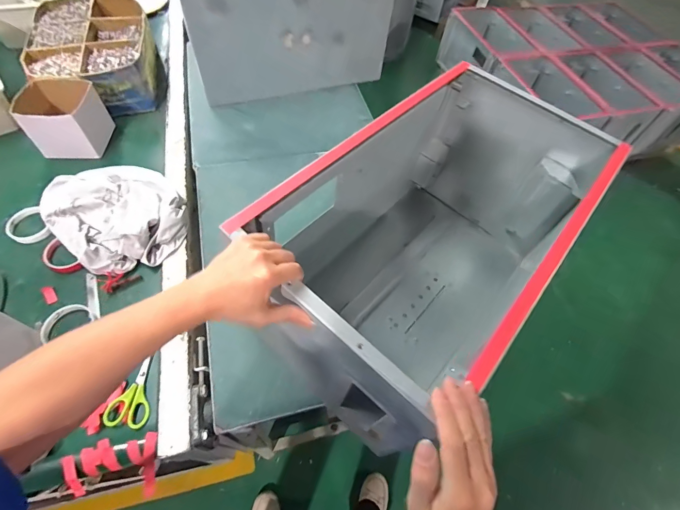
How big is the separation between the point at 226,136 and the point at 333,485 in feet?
3.631

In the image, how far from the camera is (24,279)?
0.647 m

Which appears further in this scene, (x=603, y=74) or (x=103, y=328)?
(x=603, y=74)

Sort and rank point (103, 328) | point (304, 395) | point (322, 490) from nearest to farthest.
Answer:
point (103, 328) → point (304, 395) → point (322, 490)

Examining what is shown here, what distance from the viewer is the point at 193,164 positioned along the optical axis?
0.846 metres

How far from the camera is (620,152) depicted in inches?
20.40

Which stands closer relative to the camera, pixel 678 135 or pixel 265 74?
pixel 265 74

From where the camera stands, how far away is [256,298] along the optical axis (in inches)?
12.54

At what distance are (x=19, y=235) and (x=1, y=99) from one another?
370 millimetres

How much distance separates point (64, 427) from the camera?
0.267 metres

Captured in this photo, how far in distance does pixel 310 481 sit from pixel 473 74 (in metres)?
1.229

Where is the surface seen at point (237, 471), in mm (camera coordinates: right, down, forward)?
(-334, 706, 1141)

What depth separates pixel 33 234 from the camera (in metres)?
0.702

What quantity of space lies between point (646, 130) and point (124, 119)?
233.5 cm

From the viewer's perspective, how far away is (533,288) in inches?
14.68

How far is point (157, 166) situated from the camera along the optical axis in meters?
0.840

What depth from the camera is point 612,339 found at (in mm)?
1593

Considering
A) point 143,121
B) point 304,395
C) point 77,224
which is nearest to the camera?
point 304,395

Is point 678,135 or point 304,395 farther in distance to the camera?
point 678,135

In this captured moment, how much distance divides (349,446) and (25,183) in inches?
45.71

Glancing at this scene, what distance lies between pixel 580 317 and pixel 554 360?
0.827ft

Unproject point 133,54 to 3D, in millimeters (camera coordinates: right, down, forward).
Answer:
(-526, -511, 893)

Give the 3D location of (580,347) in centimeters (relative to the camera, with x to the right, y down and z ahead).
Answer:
(116.1, 44.6, 169.3)
